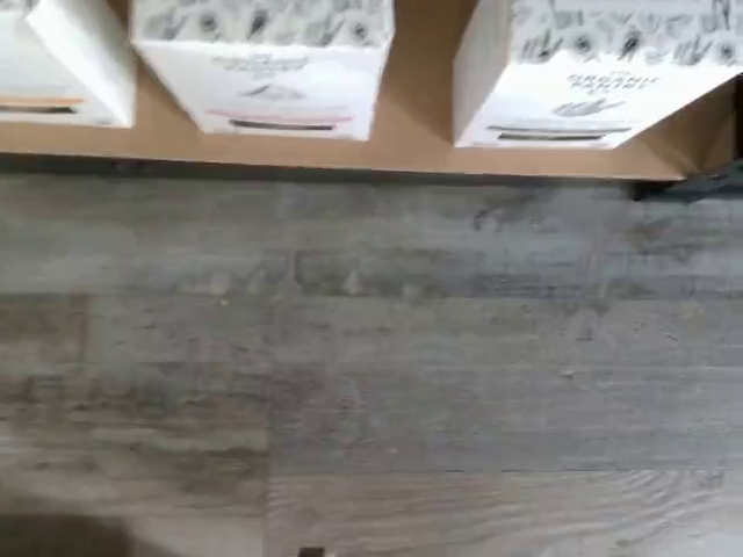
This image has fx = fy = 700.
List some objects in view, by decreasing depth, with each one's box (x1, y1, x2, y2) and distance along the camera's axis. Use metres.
- brown wooden shelf: [0, 0, 733, 180], 0.521 m
- white cardboard box: [0, 0, 136, 126], 0.380 m
- white cardboard box: [131, 0, 395, 140], 0.363 m
- white cardboard box: [454, 0, 743, 149], 0.354 m

